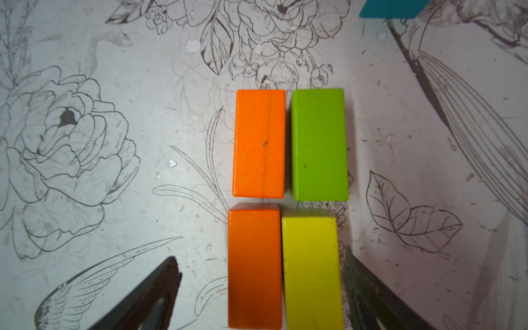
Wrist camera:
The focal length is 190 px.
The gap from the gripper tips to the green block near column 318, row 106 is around 88 mm.
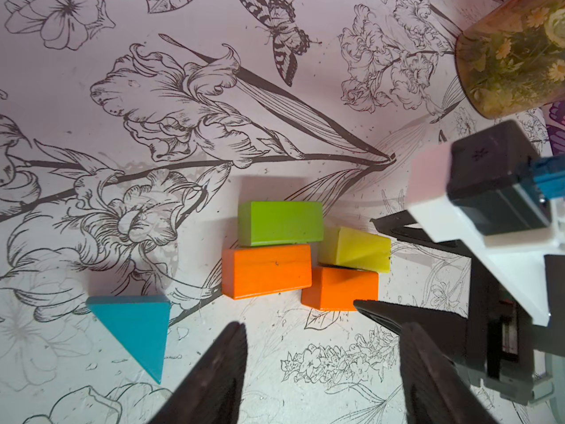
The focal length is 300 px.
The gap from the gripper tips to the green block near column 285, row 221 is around 133 mm.
